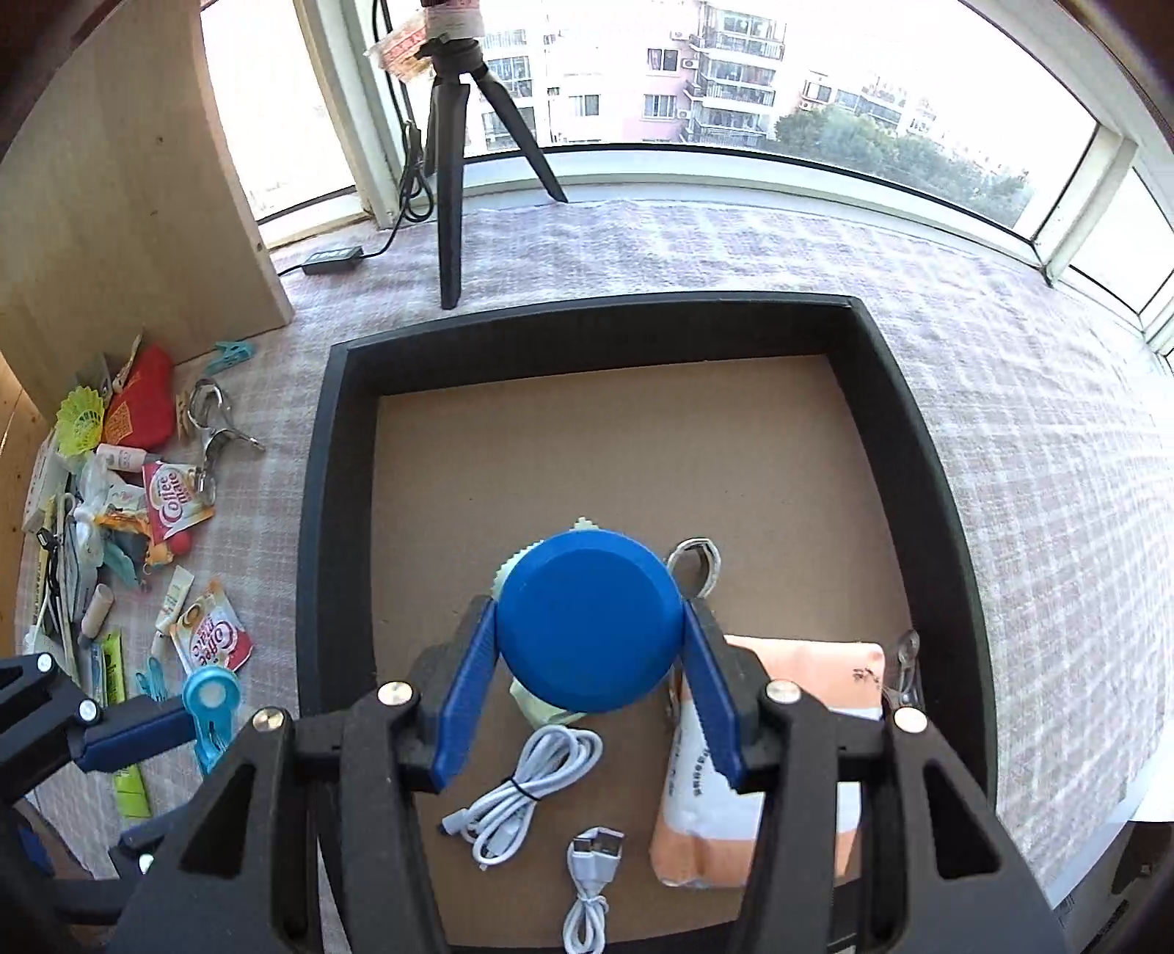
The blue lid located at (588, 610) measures 4.8 cm across.
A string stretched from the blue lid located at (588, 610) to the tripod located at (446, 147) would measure 27.6 cm.
